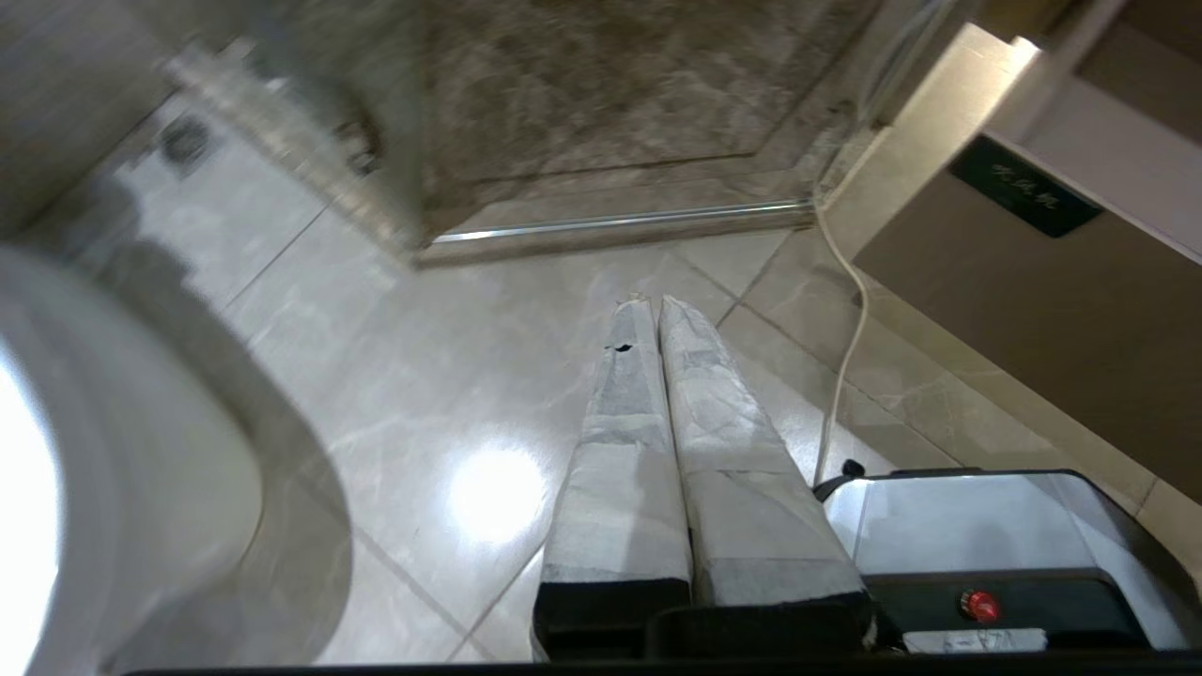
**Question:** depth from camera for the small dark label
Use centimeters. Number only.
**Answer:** 45.8

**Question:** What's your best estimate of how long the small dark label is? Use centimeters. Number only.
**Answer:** 10.0

